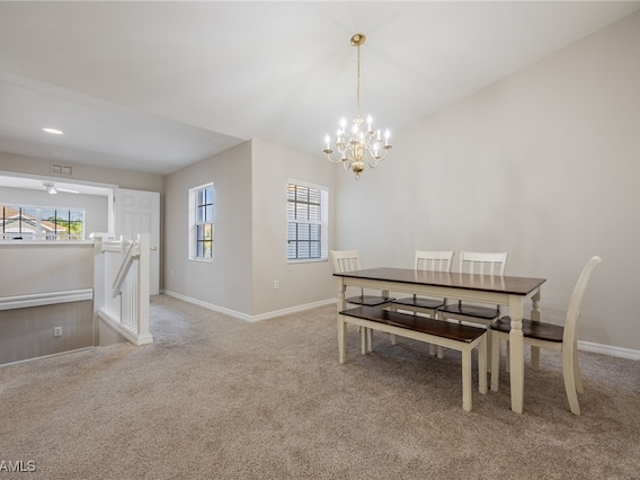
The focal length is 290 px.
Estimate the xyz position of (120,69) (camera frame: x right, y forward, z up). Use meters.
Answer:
(-1.74, 2.55, 1.49)

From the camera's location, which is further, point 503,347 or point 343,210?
point 343,210

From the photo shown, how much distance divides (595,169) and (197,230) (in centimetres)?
544

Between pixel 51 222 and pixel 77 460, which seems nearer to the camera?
pixel 77 460

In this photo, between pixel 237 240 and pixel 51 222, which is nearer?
pixel 237 240

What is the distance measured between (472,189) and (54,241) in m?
5.35

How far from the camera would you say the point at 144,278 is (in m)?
2.93

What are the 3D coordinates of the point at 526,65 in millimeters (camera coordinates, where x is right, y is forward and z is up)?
(2278, 3227, 1915)

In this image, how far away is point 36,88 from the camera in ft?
8.57

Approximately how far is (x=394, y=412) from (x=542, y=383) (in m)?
1.24

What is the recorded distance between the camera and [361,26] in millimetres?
2527

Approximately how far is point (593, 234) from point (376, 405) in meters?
2.72

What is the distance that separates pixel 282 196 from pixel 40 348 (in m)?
3.86

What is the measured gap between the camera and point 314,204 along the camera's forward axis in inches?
197

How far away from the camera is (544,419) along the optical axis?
1739 mm

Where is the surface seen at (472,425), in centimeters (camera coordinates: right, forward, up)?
(89, 170, -107)

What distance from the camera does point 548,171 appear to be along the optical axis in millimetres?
3092

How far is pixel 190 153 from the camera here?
4.53 metres

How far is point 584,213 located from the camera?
114 inches

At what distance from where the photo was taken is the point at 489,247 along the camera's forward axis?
3.49 metres

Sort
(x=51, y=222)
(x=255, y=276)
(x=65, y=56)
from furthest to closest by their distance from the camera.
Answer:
(x=51, y=222)
(x=255, y=276)
(x=65, y=56)

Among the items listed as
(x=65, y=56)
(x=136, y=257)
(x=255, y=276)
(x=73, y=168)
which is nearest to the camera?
(x=65, y=56)

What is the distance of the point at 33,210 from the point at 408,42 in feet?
32.4
